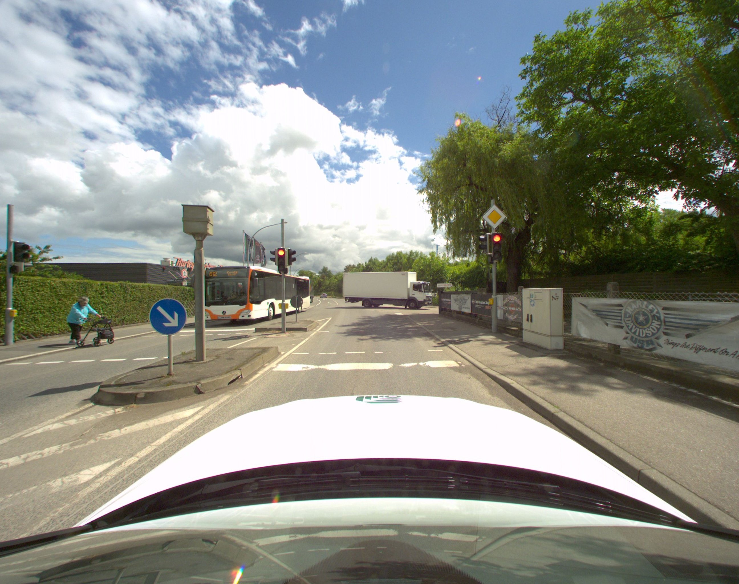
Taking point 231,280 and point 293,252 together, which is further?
point 231,280

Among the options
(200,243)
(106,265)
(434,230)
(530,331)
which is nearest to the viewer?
(200,243)

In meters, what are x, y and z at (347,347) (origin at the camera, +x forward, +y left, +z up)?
(7.53, 0.74, -1.54)

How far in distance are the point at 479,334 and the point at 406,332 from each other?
252 centimetres

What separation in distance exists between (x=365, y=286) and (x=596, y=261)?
60.4 ft

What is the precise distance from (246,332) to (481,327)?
29.6 feet

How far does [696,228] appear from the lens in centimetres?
1287

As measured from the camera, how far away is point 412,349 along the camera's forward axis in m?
7.12

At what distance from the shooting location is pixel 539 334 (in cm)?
654

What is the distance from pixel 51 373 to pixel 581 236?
20.9 m

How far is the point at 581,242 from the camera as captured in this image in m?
15.3

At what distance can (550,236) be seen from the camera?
16472 mm

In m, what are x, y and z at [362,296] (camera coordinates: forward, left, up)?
(28.34, 1.23, -0.63)

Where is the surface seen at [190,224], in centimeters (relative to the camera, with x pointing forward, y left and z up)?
(510, 340, 120)

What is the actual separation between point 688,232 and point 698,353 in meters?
14.5

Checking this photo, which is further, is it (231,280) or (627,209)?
(627,209)

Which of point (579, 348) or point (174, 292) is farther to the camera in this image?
point (174, 292)

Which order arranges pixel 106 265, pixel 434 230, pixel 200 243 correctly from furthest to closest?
pixel 106 265, pixel 434 230, pixel 200 243

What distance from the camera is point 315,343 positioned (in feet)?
27.2

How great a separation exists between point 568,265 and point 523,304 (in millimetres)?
14674

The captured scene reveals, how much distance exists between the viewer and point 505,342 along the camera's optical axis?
7.15 m

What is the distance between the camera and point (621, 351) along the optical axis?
5.46 m

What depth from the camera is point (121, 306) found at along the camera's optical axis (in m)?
12.6
